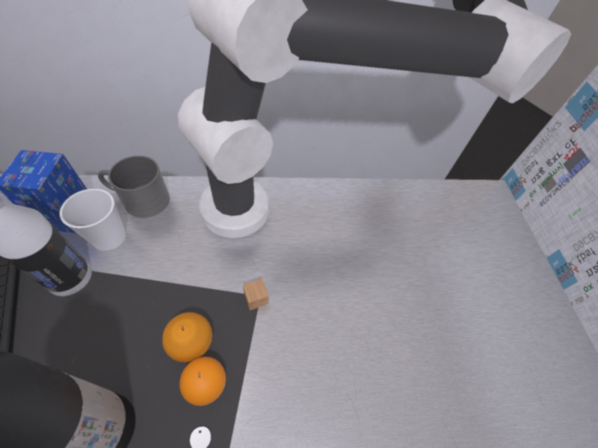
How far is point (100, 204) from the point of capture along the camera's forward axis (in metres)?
0.57

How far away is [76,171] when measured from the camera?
0.95 metres

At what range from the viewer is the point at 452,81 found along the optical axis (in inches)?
30.45

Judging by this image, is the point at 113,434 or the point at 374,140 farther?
the point at 374,140

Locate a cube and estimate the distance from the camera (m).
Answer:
(256,294), 0.525 m

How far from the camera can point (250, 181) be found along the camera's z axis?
564 millimetres

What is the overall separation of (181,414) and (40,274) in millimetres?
281

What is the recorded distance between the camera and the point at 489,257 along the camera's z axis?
2.094 ft

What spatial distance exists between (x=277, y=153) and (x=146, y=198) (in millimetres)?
429

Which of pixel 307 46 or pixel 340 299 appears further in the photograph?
pixel 340 299

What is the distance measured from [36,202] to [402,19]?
0.60 metres

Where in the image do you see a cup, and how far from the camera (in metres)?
(91, 213), 0.575 metres

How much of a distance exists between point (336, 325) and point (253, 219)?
9.21 inches

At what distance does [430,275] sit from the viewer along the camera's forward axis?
0.60 meters

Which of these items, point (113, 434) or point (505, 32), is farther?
point (505, 32)

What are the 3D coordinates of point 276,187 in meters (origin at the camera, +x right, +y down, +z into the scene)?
(-0.046, -0.076, 0.697)

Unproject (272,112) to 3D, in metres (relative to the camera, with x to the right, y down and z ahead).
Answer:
(-0.066, -0.276, 0.817)

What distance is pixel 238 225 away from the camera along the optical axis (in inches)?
23.40

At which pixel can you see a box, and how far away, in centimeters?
(41, 184), 50.4 centimeters

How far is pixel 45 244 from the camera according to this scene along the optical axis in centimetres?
44.5

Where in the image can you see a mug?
[135, 178]
